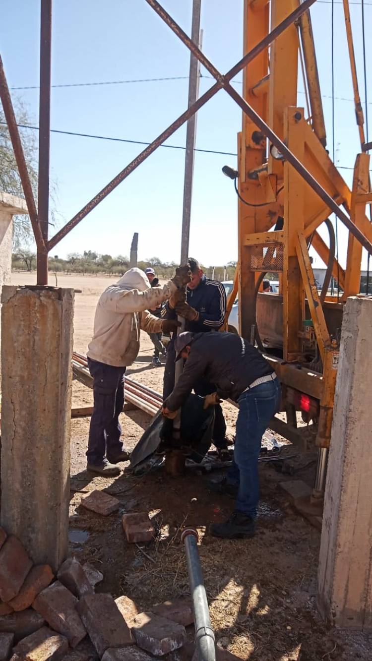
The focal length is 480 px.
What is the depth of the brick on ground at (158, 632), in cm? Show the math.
Endpoints: (132, 625), (182, 646)
True size: about 27.9 cm
Apparent size = sqrt((182 - 132)^2 + (646 - 625)^2) = 54 px
Distance from the camera = focal length * true size / apparent size = 480 * 27.9 / 54 = 248.0 cm
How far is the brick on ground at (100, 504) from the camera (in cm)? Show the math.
Endpoints: (84, 496), (117, 510)
True size: about 30.3 cm
Apparent size = sqrt((117 - 84)^2 + (510 - 496)^2) = 36 px
Distance from the camera = focal length * true size / apparent size = 480 * 30.3 / 36 = 404.0 cm
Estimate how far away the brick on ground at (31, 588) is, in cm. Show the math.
Endpoints: (49, 566), (12, 608)
True size: about 30.9 cm
Apparent size = sqrt((49 - 12)^2 + (608 - 566)^2) = 56 px
Distance from the camera = focal length * true size / apparent size = 480 * 30.9 / 56 = 264.9 cm
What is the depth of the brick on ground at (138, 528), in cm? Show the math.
Endpoints: (122, 528), (154, 528)
True size: about 23.3 cm
Apparent size = 154 - 122 = 32 px
Distance from the camera = focal length * true size / apparent size = 480 * 23.3 / 32 = 349.5 cm
